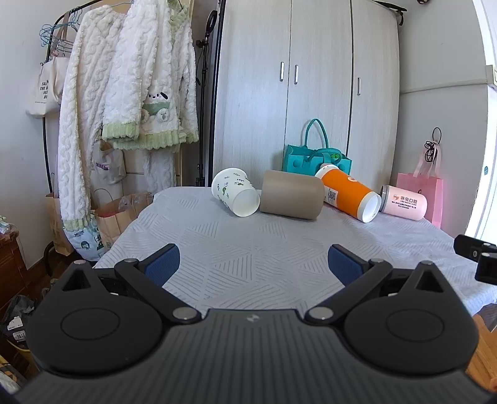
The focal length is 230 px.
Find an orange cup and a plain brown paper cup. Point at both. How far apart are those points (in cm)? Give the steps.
Orange cup: pixel (351, 197), depth: about 39.6 cm
Plain brown paper cup: pixel (295, 195), depth: about 36.5 cm
Difference across the image: about 11.2 cm
Depth difference = 39.6 - 36.5 = 3.1 cm
Total distance = sqrt(difference across the image^2 + depth difference^2) = sqrt(11.2^2 + 3.1^2) = 11.6 cm
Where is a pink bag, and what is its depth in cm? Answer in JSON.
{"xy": [423, 184], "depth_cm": 84.0}
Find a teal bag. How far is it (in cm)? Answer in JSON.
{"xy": [299, 160], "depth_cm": 91.3}
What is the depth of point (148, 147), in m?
0.696
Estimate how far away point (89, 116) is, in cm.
67.7
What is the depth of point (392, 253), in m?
0.280
